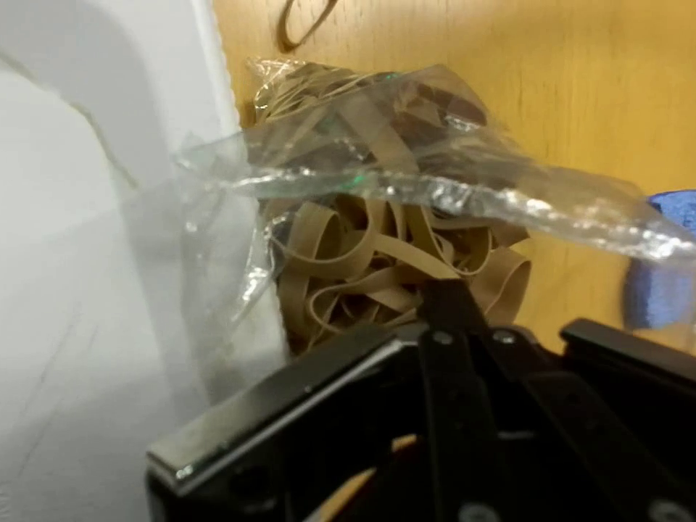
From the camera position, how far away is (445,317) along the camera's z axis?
13.5cm

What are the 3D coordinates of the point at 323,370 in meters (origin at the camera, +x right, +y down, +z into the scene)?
(-0.005, 0.023, 0.112)

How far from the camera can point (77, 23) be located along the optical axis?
153 mm

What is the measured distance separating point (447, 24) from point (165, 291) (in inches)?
11.07

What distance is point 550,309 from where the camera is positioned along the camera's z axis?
433 mm

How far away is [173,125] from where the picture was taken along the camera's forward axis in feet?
0.544

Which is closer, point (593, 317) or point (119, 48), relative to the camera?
point (119, 48)

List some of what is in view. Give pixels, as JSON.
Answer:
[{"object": "rubber bands", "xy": [362, 254]}, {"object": "plastic bag", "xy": [507, 203]}]

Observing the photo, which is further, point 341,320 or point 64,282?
point 341,320

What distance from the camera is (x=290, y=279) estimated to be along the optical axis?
0.191 m

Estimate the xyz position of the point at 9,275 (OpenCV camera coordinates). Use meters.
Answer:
(-0.103, 0.004, 0.164)

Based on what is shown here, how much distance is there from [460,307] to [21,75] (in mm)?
141

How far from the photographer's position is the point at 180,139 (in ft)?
0.549

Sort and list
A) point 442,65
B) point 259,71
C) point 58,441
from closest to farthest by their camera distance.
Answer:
point 58,441
point 259,71
point 442,65

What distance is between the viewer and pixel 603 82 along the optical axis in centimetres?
41.0

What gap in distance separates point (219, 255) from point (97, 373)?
2.19 inches

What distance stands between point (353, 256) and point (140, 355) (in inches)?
3.13

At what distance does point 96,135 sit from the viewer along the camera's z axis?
0.535 ft
